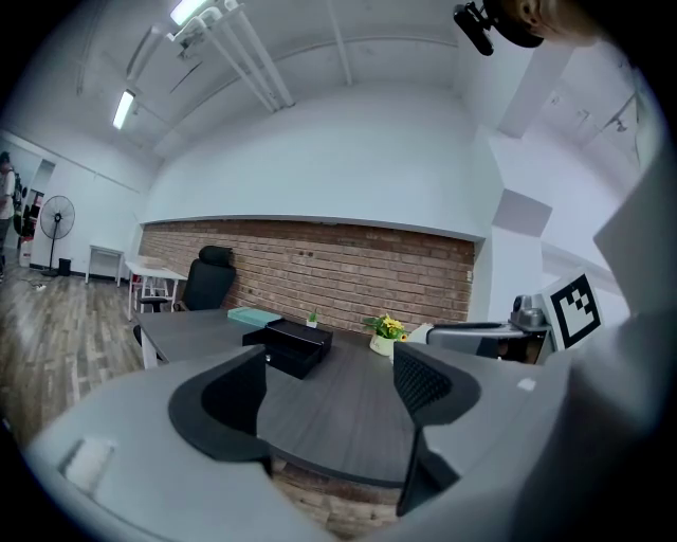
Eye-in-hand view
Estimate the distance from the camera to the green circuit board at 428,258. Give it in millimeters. No green circuit board in view.
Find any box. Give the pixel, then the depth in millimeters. 297,346, 549 millimeters
